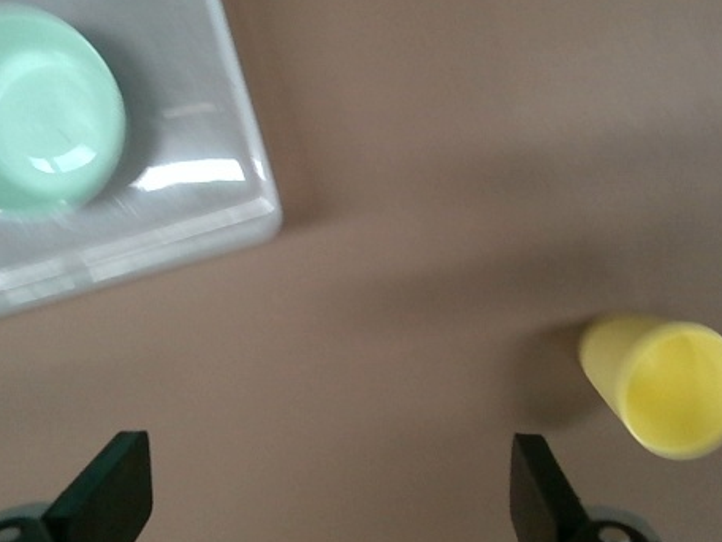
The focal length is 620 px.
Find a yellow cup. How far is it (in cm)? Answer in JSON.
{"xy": [665, 382], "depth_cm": 40.8}
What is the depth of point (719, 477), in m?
0.45
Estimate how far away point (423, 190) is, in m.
0.41
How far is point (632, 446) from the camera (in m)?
0.44
